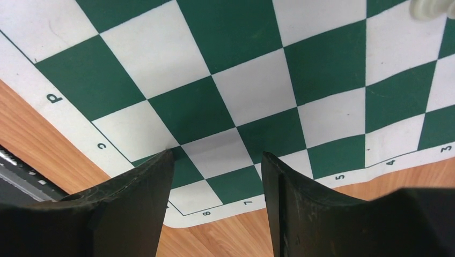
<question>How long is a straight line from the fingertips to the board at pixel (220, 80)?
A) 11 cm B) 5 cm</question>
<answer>B</answer>
